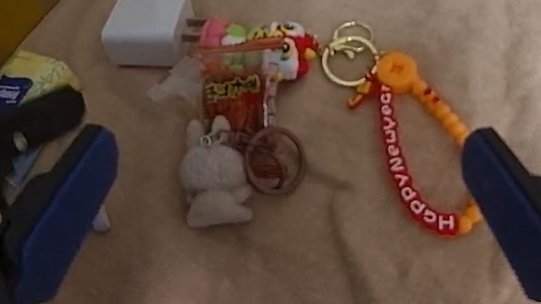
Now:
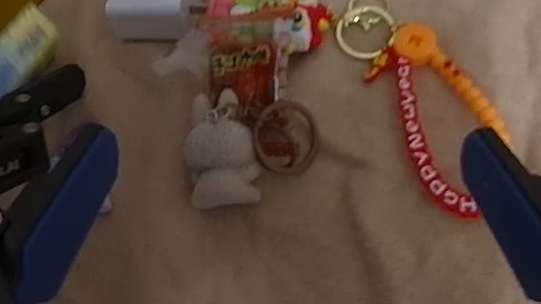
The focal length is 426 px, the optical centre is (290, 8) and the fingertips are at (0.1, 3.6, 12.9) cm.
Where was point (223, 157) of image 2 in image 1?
[216, 179]
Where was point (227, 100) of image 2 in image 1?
[220, 126]
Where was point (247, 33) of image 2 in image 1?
[238, 63]
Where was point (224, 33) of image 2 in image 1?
[216, 62]
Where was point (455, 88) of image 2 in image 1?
[434, 114]
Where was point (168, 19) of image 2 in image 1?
[162, 47]
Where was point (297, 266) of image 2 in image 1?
[286, 280]
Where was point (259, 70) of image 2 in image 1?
[249, 98]
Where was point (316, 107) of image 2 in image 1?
[303, 133]
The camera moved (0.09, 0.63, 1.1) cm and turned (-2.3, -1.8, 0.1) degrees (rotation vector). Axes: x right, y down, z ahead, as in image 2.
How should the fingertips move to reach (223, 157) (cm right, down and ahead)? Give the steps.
Match in image 1: (216, 179)
Lens distortion: too large to triangulate
Depth by eye ≈ 15.1 cm
Right of the camera ≈ -2.5 cm
Down from the camera ≈ 5.6 cm
From the fingertips = (right, down, depth) - fingertips = (-2.5, 5.6, 15.1) - (0.1, 3.6, 12.9) = (-2.6, 2.0, 2.2) cm
Between the fingers? no
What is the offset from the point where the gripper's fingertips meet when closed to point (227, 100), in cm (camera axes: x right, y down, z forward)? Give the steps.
Match in image 1: (220, 126)
Lens distortion: small
Corrected for the turn = (220, 126) rotated by (2.3, 1.8, -0.1) degrees = (235, 107)
Disparity in x = 235 - 227 = 8 px, too small to triangulate
Depth by eye ≈ 16.7 cm
Right of the camera = (x - centre x) * depth / focal length = (227 - 290) * 16.7 / 426 = -2.5 cm
Down from the camera = (y - centre y) * depth / focal length = (100 - 8) * 16.7 / 426 = 3.6 cm
From the fingertips = (right, down, depth) - fingertips = (-2.5, 3.6, 16.7) - (0.1, 3.6, 12.9) = (-2.6, 0.0, 3.8) cm
Between the fingers? no
